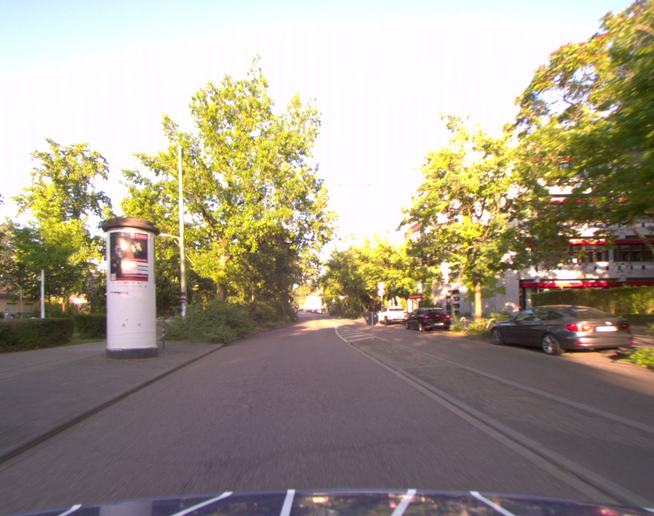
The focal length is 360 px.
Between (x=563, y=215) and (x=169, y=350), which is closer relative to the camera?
(x=169, y=350)

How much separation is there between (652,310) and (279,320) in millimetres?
26025

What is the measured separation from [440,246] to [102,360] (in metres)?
15.7

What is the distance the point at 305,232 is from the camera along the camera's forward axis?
85.1ft

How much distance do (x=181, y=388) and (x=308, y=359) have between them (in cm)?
460

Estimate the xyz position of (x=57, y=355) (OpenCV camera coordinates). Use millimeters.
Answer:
(-9106, 3225, 10834)

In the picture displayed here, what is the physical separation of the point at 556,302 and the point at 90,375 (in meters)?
27.8

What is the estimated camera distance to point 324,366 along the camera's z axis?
9.69 metres

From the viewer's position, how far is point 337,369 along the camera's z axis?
30.1ft

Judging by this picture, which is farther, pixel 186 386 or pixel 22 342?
pixel 22 342

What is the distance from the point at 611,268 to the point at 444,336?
101 ft

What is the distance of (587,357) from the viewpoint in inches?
447

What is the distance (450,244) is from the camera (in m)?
20.1

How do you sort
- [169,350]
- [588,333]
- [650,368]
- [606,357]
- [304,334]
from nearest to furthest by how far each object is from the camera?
[650,368] → [588,333] → [606,357] → [169,350] → [304,334]

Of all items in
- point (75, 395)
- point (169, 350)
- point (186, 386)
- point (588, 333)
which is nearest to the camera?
point (75, 395)

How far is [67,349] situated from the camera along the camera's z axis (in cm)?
1281

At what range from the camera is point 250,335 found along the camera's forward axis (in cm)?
2089

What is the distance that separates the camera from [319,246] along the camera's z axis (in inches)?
975

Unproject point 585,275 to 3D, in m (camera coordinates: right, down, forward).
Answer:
(25.19, 2.03, 38.13)

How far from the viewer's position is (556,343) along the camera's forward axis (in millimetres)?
10981

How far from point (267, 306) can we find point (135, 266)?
828 inches

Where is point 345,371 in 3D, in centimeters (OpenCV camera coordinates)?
(44, 288, 879)

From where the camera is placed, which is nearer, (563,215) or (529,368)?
(529,368)
